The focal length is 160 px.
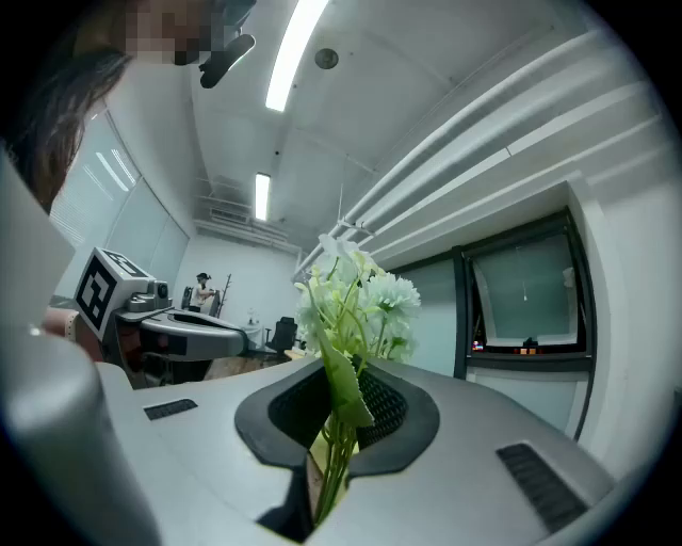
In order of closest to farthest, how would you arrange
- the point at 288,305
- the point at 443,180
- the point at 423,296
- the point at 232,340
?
the point at 232,340
the point at 443,180
the point at 423,296
the point at 288,305

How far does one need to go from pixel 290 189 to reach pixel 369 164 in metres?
1.483

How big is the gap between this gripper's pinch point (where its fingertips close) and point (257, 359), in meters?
3.728

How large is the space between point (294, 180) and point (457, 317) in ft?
9.615

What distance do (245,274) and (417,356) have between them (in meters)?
3.808

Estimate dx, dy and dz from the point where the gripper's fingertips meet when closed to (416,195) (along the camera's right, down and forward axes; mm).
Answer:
(526, -602, 902)

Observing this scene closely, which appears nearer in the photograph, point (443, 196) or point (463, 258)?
point (443, 196)

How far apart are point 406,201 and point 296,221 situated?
2974 millimetres

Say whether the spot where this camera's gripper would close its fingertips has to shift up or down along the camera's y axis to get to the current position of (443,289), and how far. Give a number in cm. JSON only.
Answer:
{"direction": "down", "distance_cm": 9.2}

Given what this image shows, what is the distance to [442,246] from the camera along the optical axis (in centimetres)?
123.0

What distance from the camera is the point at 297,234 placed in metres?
4.082

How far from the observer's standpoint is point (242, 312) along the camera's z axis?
3.243 m

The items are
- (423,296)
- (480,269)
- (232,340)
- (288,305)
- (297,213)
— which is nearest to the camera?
(232,340)

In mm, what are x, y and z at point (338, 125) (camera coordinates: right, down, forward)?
(-48, -1797, 1538)

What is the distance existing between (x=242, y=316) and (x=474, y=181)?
425.1 centimetres

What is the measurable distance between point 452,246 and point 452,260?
0.508ft

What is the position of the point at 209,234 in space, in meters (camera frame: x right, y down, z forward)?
(-3.317, -0.988, 3.284)

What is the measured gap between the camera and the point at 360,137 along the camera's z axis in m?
1.646

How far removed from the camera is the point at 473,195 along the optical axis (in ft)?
2.864

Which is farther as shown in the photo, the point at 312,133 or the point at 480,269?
the point at 312,133

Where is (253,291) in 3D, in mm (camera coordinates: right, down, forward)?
(-2106, 426, 3500)

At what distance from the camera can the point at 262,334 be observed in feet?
9.904

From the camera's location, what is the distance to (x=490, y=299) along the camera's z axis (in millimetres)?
1022

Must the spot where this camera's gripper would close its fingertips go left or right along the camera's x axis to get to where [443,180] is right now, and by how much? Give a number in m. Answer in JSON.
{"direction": "right", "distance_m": 0.646}

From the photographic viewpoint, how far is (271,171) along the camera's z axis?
2.313 m

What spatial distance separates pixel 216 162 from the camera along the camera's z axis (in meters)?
2.086
